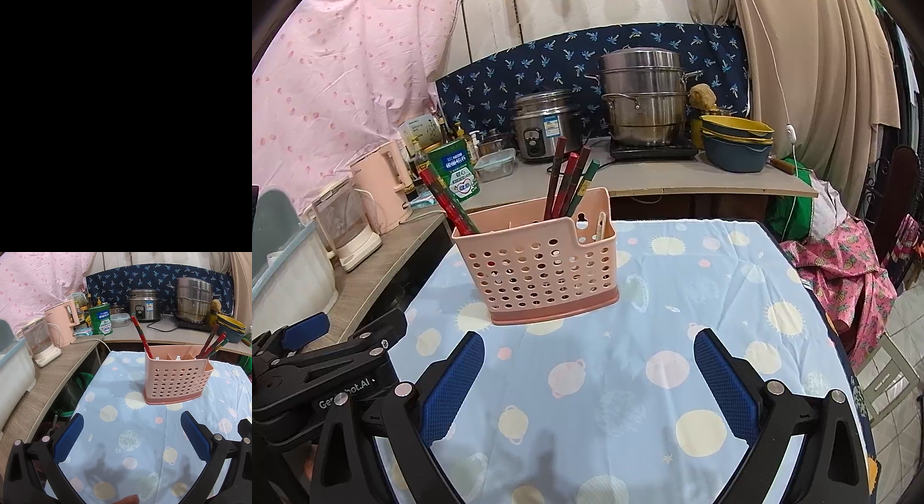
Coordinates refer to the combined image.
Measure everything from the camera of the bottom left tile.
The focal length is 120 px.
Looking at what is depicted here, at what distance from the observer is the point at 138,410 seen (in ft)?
1.007

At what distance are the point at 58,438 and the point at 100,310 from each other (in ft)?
2.203

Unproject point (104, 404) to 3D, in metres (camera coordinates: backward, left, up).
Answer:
(-0.330, 0.061, -0.074)

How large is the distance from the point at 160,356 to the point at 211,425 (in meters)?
0.234

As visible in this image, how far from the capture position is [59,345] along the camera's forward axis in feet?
1.868

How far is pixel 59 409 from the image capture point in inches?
20.26

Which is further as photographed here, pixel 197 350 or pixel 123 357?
pixel 123 357

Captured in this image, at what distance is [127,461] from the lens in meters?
0.212

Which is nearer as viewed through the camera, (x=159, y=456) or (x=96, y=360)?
(x=159, y=456)

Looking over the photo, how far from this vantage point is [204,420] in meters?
0.251

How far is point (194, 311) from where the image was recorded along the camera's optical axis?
1.919 feet

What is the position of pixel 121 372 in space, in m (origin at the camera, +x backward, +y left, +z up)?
(-0.427, 0.014, 0.020)

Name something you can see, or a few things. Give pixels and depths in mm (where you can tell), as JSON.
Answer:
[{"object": "wooden counter", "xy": [40, 388], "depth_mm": 354}, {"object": "glass kettle", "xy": [42, 345]}, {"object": "steel steamer pot", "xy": [194, 302], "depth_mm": 540}, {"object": "pink perforated utensil holder", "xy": [175, 378], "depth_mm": 254}, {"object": "blue patterned tablecloth", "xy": [131, 442], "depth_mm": 245}, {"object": "rice cooker", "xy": [146, 306], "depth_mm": 720}]

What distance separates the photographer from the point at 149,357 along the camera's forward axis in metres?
0.232

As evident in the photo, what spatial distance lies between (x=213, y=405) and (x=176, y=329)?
574 millimetres

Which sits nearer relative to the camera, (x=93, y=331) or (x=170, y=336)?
(x=170, y=336)

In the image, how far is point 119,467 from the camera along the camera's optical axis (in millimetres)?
203

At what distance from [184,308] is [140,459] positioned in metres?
0.827
